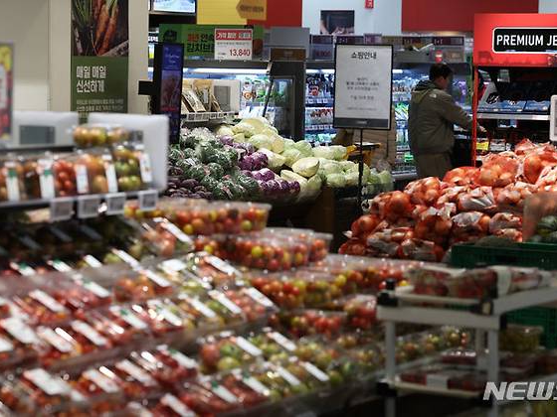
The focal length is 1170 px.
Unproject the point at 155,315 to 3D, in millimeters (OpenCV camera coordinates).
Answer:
(-386, 336, 3669)

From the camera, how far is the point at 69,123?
414 cm

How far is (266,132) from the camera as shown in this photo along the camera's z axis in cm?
1053

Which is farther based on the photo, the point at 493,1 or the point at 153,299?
the point at 493,1

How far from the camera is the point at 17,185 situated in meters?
3.57

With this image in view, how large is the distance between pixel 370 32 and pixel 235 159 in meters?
13.3

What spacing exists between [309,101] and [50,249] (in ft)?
34.4

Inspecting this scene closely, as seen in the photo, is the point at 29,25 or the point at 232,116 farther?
the point at 232,116

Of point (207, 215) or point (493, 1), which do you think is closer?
point (207, 215)

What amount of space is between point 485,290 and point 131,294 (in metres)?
1.15

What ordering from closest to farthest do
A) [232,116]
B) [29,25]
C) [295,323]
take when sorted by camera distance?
1. [295,323]
2. [29,25]
3. [232,116]

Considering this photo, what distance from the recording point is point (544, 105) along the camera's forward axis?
1145cm

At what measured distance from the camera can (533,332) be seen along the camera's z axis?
14.3 ft

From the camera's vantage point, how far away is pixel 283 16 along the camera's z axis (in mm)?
17047

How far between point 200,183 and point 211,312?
536cm

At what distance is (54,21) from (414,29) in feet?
45.0

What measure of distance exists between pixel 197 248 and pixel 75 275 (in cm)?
72

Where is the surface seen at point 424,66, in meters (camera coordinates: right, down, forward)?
(1.92, -1.88, 15.34)

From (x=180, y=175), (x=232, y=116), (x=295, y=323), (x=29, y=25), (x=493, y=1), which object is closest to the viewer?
(x=295, y=323)

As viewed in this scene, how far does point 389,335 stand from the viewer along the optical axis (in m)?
3.96

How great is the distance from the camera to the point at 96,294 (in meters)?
3.61

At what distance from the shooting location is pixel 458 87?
16596 mm

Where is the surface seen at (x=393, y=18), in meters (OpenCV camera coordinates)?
(2.21, -3.66, 22.38)
